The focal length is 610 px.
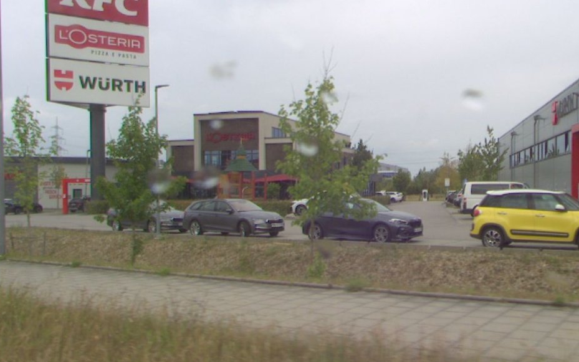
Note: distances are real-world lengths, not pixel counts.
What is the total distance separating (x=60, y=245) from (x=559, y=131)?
26309 mm

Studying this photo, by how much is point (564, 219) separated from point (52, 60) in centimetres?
4760

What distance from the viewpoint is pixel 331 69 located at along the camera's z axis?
1503cm

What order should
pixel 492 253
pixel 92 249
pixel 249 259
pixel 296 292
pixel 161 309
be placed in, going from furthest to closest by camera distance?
pixel 92 249, pixel 249 259, pixel 492 253, pixel 296 292, pixel 161 309

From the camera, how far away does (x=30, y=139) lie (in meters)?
24.5

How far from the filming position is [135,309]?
808 centimetres

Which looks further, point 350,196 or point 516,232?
point 516,232

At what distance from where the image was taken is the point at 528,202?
16195 mm

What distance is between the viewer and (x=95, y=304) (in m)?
7.53

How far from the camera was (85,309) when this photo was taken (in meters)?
7.47

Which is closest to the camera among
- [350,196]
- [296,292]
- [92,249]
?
[296,292]

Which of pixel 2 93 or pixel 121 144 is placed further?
pixel 121 144

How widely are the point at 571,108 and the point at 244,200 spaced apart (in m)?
28.1

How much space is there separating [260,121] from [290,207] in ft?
68.4

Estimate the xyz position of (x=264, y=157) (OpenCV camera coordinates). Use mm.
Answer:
(-2406, -2302, 63025)

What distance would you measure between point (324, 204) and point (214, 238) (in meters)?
10.3

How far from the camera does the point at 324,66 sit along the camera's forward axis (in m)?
14.8

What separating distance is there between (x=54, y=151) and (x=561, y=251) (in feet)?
62.0

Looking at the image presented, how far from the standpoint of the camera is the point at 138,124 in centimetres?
1950

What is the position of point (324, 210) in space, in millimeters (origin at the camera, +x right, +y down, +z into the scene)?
(850, 667, 14507)

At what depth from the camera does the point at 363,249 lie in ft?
61.0

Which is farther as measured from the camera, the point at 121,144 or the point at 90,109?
the point at 90,109

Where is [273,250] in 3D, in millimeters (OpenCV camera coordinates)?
(-496, 2205, 20262)
